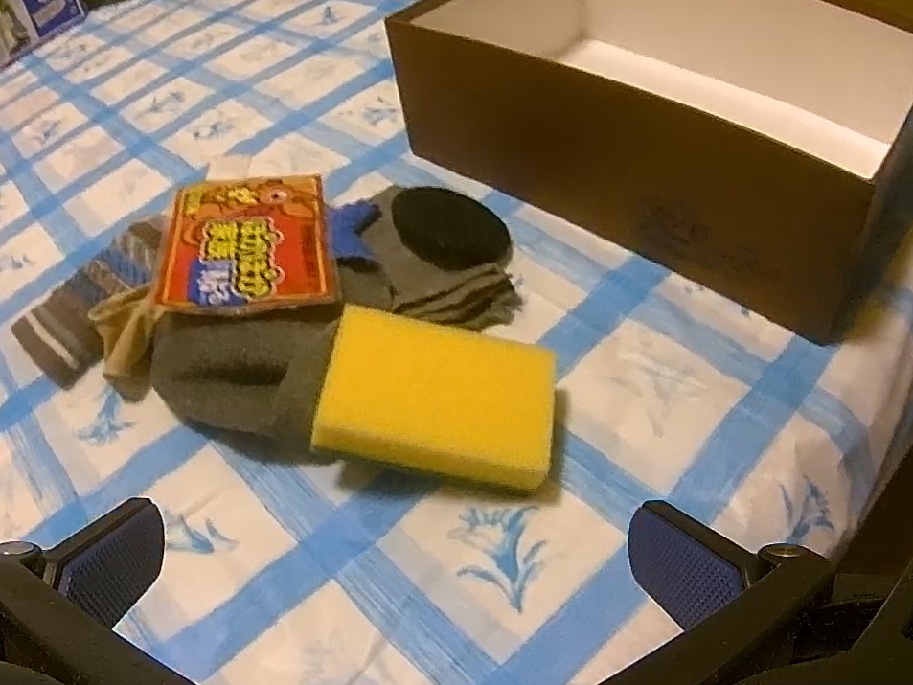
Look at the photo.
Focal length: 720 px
Q1. Does the left side of the frame lie nearer to the brown box @ 714,171 than the right side does?
A1. no

Q2. Suppose the red-orange packet @ 245,244 leans over sideways onto the yellow sponge. Which side of the red-orange packet @ 245,244 should be propped, right or left, camera's view?
A2. right

Q3. Working right-to-left across the frame, which of the yellow sponge and the red-orange packet @ 245,244 gets handled last, the red-orange packet @ 245,244 or the yellow sponge?
A3. the red-orange packet

Q4. Which one is the better candidate to cover up the other by being placed over it, the brown box @ 714,171 or the yellow sponge?
A4. the brown box

Q5. If you need the longer item, which of the yellow sponge or the brown box @ 714,171 should you not choose?
A5. the yellow sponge

